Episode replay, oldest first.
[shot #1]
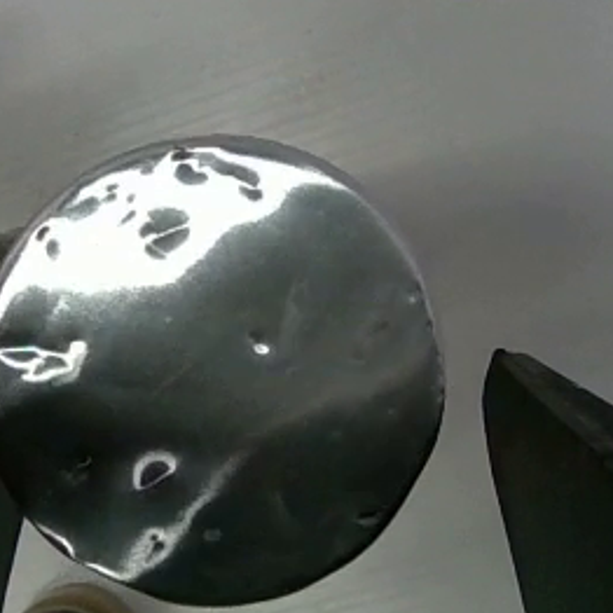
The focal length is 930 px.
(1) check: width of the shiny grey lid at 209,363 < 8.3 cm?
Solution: yes
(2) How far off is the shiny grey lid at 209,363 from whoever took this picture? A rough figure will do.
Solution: 11 cm
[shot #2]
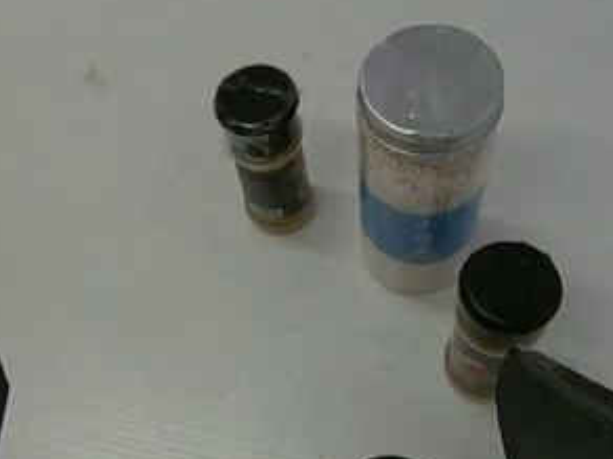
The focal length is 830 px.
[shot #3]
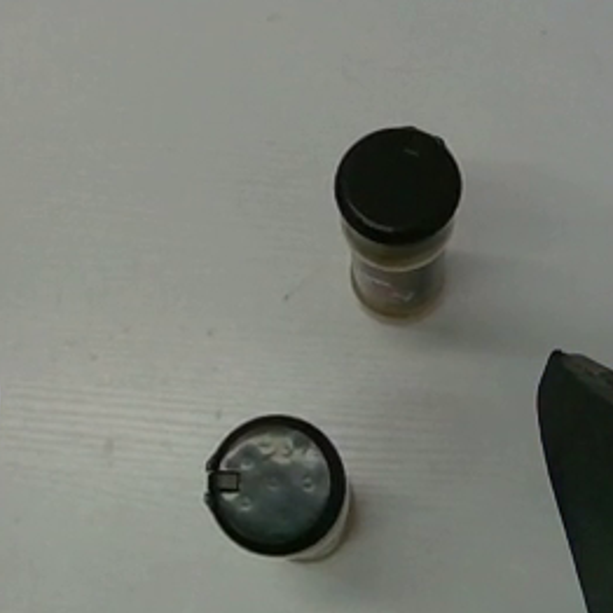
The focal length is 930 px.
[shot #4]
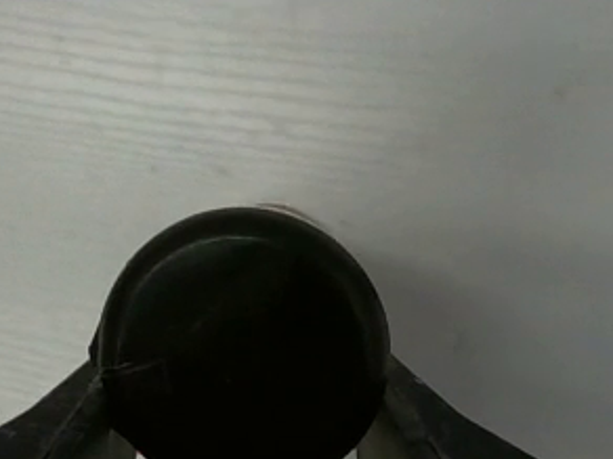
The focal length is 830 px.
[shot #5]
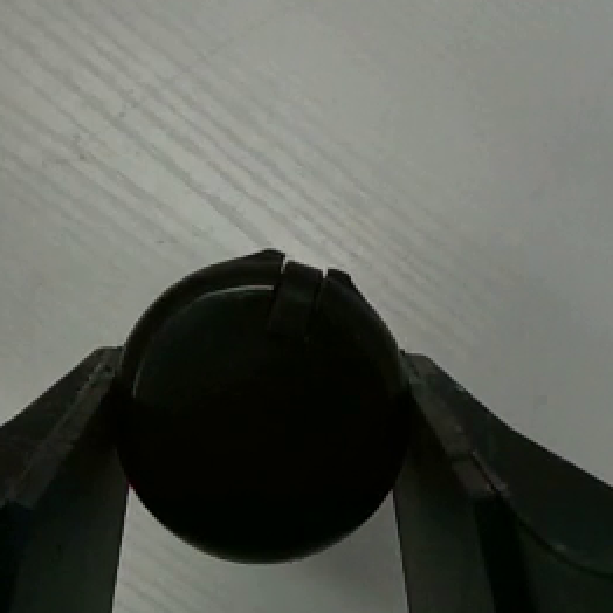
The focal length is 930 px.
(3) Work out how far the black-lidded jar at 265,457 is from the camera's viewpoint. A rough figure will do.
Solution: 12 cm
